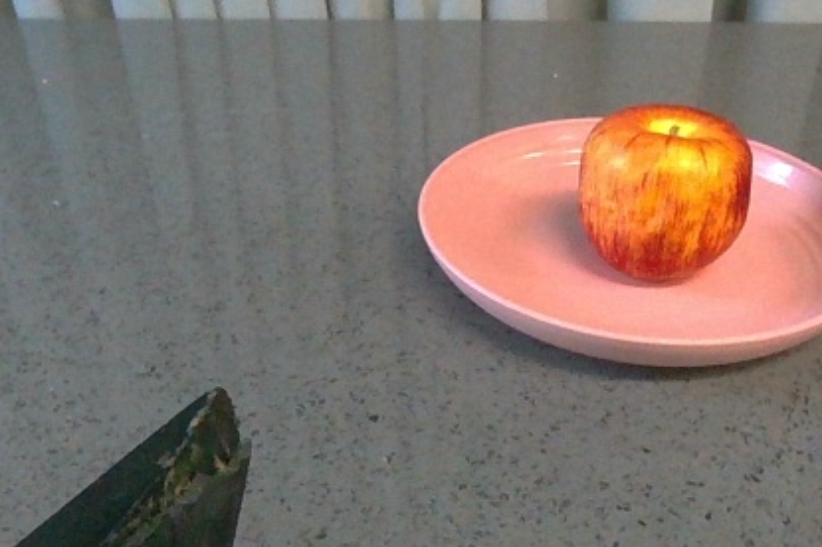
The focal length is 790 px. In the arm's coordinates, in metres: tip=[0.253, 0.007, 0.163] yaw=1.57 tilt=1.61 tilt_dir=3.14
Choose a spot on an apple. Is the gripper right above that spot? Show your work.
Apple: at (662, 191)
Going straight down, the gripper lands: below the picture
Offset right in the picture ≈ 0.059 m
Offset up in the picture ≈ 0.185 m
Picture right, in the arm's axes = (cos(yaw), sin(yaw)) = (cos(1.57), sin(1.57)) = (0.001, 1.000)
Picture up, in the arm's axes = (-sin(yaw), cos(yaw)) = (-1.000, 0.001)
Move = offset right × picture right + offset up × picture up = 0.059 × (0.001, 1.000) + 0.185 × (-1.000, 0.001) = (-0.185, 0.059) m
New position = tip + move = (0.253, 0.007) + (-0.185, 0.059) = (0.068, 0.066) m
Length of the move = √((-0.185)² + 0.059²) = 0.194 m
Lined up (within 0.02 m)? 0.194 ≥ 0.02, so no
